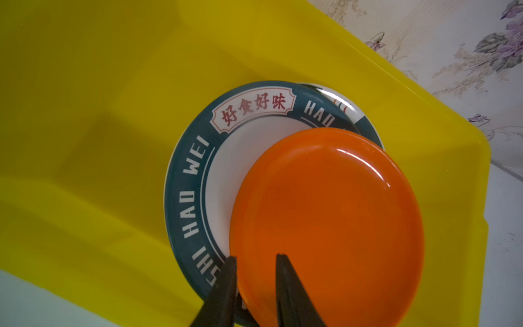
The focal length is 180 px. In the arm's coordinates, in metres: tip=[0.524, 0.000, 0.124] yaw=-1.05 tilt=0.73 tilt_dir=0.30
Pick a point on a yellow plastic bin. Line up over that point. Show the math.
Yellow plastic bin: pixel (97, 64)
Where the gripper would land: (246, 252)
Offset right in the image ≈ -0.129 m
Offset up in the image ≈ 0.142 m
Image right, in the arm's axes = (cos(yaw), sin(yaw)) = (cos(-1.05), sin(-1.05)) = (0.498, -0.867)
Image up, in the arm's axes = (-sin(yaw), cos(yaw)) = (0.867, 0.498)
Move = offset right · image right + offset up · image up = -0.129 · (0.498, -0.867) + 0.142 · (0.867, 0.498) = (0.059, 0.183) m
Target = tip + move = (0.524, 0.000) + (0.059, 0.183) = (0.583, 0.183) m
Length of the move = √(0.059² + 0.183²) = 0.192 m
Lined up already (within 0.02 m)? 0.192 ≥ 0.02, so no
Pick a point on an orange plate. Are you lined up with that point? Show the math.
Orange plate: pixel (325, 205)
Where the gripper would land: (246, 252)
Offset right in the image ≈ 0.066 m
Offset up in the image ≈ 0.031 m
Image right, in the arm's axes = (cos(yaw), sin(yaw)) = (cos(-1.05), sin(-1.05)) = (0.498, -0.867)
Image up, in the arm's axes = (-sin(yaw), cos(yaw)) = (0.867, 0.498)
Move = offset right · image right + offset up · image up = 0.066 · (0.498, -0.867) + 0.031 · (0.867, 0.498) = (0.060, -0.042) m
Target = tip + move = (0.524, 0.000) + (0.060, -0.042) = (0.584, -0.042) m
Length of the move = √(0.060² + (-0.042)²) = 0.073 m
Lined up (within 0.02 m)? 0.073 ≥ 0.02, so no
